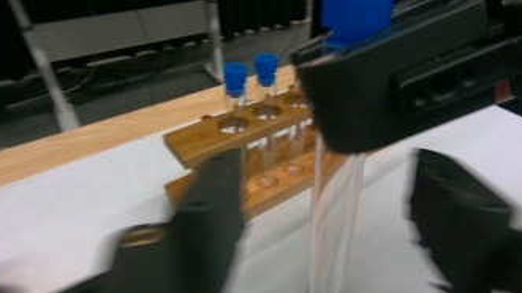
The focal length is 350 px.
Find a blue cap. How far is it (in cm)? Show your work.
Position in the image: (358, 5)
Opposite edges: (323, 11), (391, 11)
Size in the image = 391 - 323 = 68 px
Actual size ~ 1.3 cm
Depth = focal length * actual size / size in the image = 350 * 1.3 / 68 = 6.7 cm
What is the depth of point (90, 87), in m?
1.73
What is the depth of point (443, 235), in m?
0.09
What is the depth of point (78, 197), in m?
0.30
